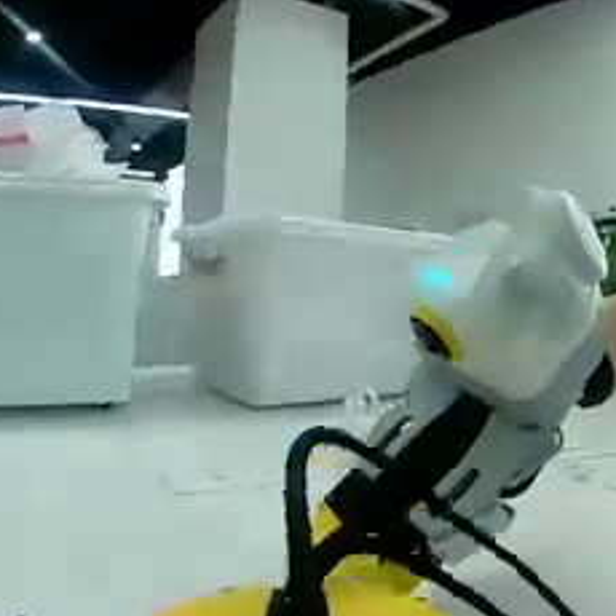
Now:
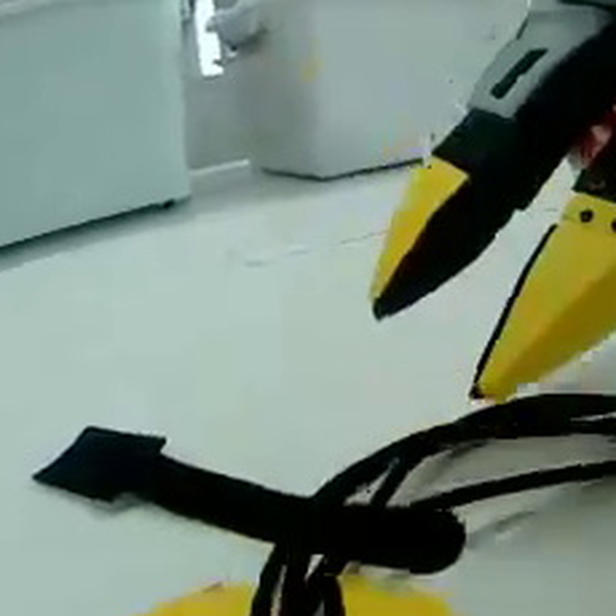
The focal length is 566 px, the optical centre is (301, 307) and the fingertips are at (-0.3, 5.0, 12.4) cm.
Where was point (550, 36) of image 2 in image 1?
[417, 406]
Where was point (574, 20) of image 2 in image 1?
[435, 393]
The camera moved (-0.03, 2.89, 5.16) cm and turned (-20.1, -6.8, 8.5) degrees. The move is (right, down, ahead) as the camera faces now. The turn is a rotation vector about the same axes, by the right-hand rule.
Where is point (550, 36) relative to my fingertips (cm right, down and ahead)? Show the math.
Same point in image 1: (417, 406)
Lens distortion: too large to triangulate
Depth ≈ 16.1 cm
Right of the camera ≈ 8.4 cm
Down from the camera ≈ -9.1 cm
From the fingertips = (right, down, depth) − fingertips = (8.4, -9.1, 16.1) − (-0.3, 5.0, 12.4) = (8.7, -14.1, 3.7) cm
Between the fingers? no
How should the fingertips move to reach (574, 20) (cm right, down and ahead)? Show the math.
Same point in image 1: (435, 393)
Lens distortion: too large to triangulate
Depth ≈ 15.8 cm
Right of the camera ≈ 9.3 cm
Down from the camera ≈ -9.8 cm
From the fingertips = (right, down, depth) − fingertips = (9.3, -9.8, 15.8) − (-0.3, 5.0, 12.4) = (9.6, -14.8, 3.4) cm
Between the fingers? no
